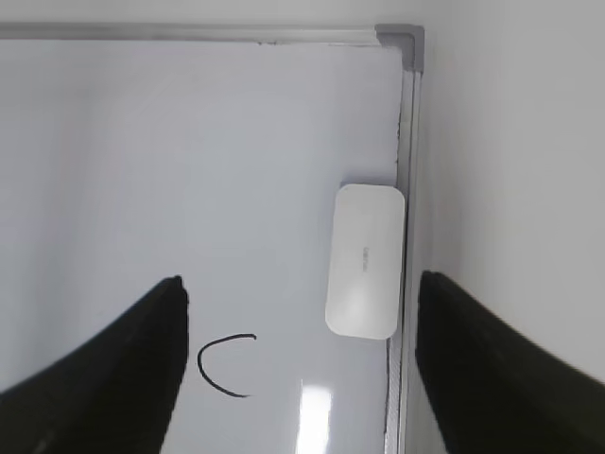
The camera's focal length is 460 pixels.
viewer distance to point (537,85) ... 414 mm.
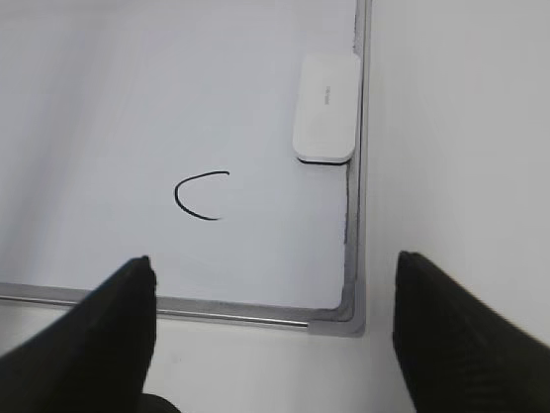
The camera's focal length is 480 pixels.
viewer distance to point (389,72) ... 521 mm.
